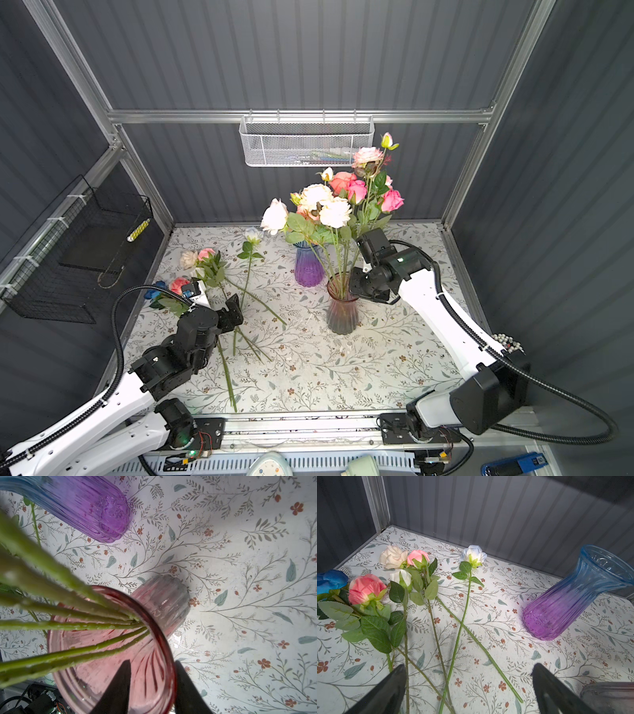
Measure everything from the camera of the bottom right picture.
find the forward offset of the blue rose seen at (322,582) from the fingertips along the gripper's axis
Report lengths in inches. 7.3 in
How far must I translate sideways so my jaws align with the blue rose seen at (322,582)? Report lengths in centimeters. Left: 28.6 cm
